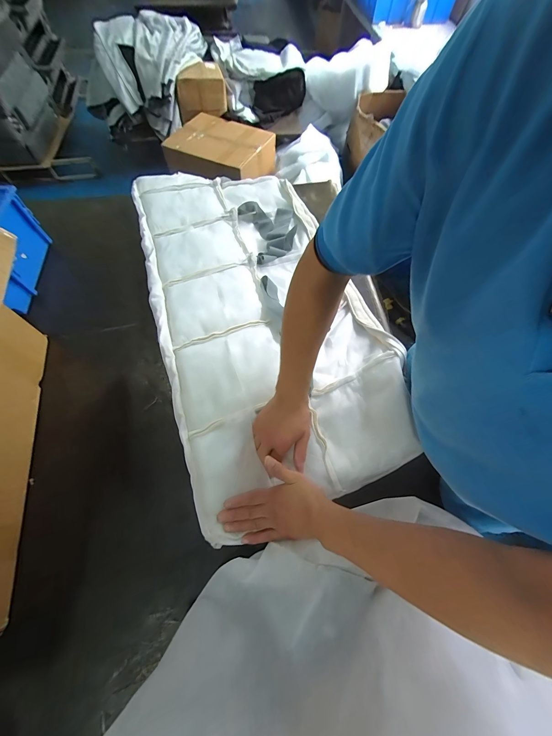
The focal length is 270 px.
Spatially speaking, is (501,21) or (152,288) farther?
(152,288)

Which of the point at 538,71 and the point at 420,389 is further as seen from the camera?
the point at 420,389

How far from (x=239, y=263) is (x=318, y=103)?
83.64 inches

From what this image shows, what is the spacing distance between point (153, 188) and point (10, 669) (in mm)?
1020

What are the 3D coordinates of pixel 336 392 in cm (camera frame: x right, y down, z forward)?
(12.3, 5.0, 55.3)

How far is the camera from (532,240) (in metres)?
0.172

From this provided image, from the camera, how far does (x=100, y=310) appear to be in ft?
2.133

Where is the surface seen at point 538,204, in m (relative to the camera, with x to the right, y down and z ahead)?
(0.159, -0.099, 0.165)

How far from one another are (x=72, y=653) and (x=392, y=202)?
686mm

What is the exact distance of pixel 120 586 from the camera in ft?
1.391

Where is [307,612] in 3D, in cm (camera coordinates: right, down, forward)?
(4.6, 35.5, 39.5)

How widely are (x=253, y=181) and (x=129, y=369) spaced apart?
0.693 metres

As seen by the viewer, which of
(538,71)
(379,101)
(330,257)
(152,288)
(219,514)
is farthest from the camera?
(379,101)

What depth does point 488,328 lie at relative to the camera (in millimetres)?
216

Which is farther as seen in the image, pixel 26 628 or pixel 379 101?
pixel 379 101

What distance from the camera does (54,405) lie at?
544mm

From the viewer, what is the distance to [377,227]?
267mm

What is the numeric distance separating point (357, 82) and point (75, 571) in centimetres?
269.4

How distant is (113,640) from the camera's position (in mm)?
390

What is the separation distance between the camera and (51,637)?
1.274 feet

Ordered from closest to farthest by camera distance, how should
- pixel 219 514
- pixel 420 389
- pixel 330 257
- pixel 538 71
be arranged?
pixel 538 71 → pixel 330 257 → pixel 420 389 → pixel 219 514

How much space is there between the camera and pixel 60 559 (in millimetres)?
434

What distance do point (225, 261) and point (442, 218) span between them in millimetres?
530
